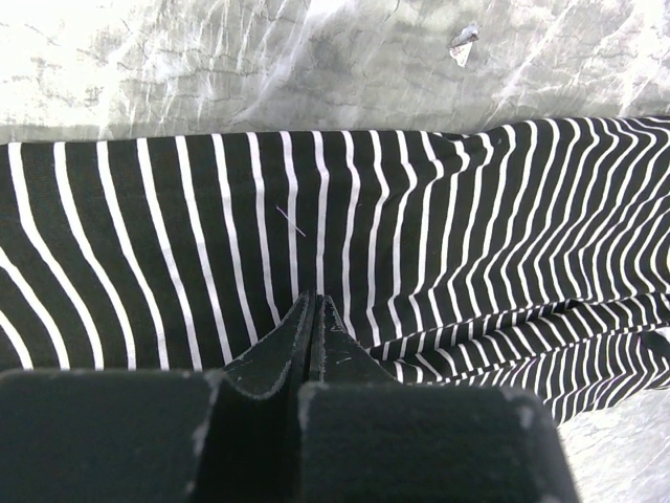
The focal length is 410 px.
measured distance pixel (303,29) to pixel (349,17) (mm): 15
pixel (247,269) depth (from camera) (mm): 139
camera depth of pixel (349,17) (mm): 123
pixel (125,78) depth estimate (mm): 109
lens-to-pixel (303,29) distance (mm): 120
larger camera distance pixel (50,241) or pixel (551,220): pixel (551,220)
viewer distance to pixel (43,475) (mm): 29
